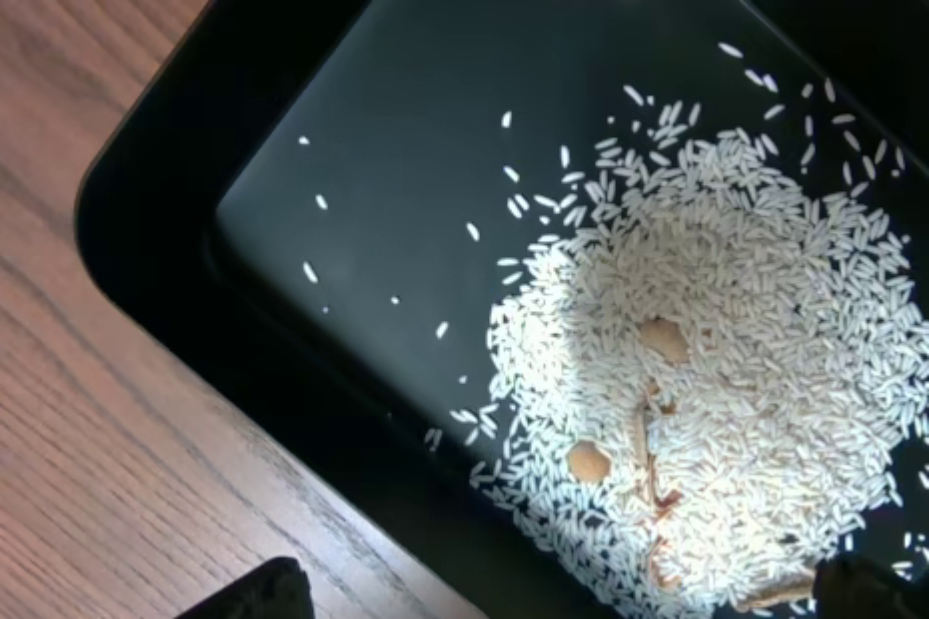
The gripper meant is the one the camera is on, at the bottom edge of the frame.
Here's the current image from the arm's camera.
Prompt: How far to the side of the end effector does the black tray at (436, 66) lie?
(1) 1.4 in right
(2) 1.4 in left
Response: 2

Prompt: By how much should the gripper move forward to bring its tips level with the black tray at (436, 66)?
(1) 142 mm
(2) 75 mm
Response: 1

